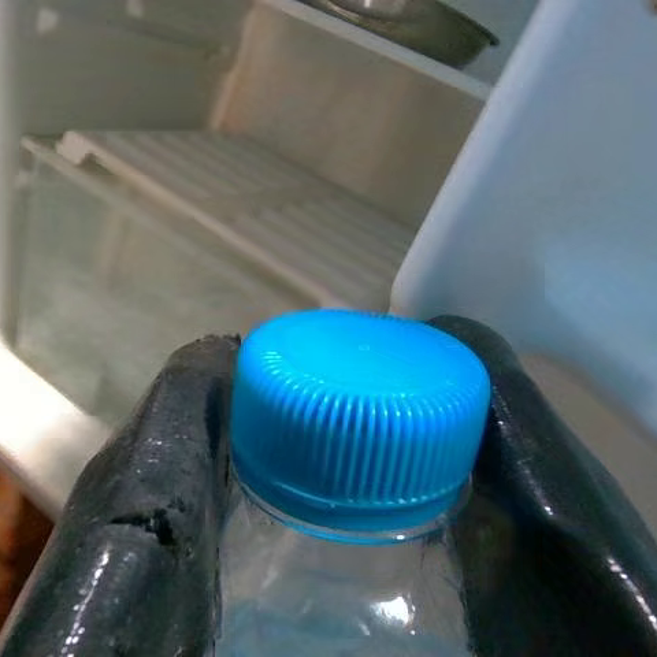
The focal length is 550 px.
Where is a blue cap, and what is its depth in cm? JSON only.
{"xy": [362, 407], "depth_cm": 5.8}
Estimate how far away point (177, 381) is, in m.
0.073
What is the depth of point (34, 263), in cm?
48.4
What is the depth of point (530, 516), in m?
0.058
